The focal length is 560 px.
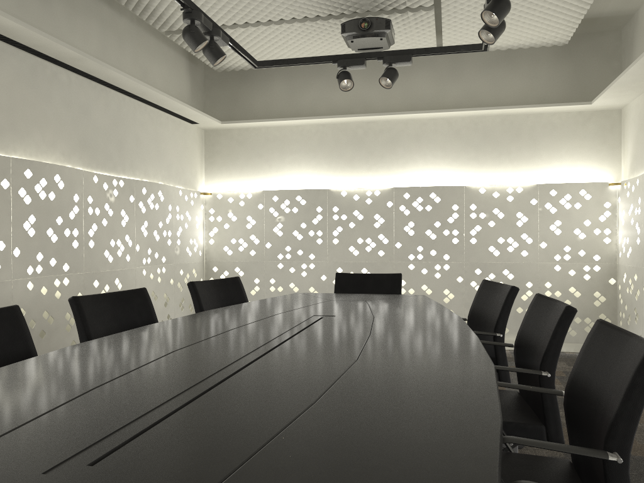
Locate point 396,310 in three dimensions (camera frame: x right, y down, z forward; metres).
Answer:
(0.32, 0.30, 2.42)

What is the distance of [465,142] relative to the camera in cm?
487

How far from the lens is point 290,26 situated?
13.2 ft

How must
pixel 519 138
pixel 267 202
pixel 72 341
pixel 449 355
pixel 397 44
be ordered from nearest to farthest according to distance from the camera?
pixel 449 355 → pixel 72 341 → pixel 397 44 → pixel 519 138 → pixel 267 202

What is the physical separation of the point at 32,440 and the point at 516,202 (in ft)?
14.3

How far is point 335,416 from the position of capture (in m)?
1.00

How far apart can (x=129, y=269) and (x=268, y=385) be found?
3081mm

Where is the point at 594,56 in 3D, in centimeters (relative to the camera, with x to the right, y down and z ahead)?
(226, -154, 464)

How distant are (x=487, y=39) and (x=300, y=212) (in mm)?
2713

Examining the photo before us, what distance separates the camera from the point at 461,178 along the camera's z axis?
16.0 feet

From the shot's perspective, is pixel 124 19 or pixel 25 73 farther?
pixel 124 19

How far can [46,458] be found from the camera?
82cm

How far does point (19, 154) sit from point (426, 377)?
2754 mm

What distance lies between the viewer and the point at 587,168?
465 centimetres

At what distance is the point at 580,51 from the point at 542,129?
2.30 ft

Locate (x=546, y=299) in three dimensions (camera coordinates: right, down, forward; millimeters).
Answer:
(834, 216, 2070)

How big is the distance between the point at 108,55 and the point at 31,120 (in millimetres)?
959

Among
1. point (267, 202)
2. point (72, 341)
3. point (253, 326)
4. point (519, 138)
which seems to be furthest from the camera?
point (267, 202)

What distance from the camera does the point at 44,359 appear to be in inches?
58.5

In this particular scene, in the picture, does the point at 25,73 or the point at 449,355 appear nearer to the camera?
the point at 449,355

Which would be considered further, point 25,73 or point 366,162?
point 366,162

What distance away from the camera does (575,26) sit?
13.2 ft

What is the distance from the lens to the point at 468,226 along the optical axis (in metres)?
4.73
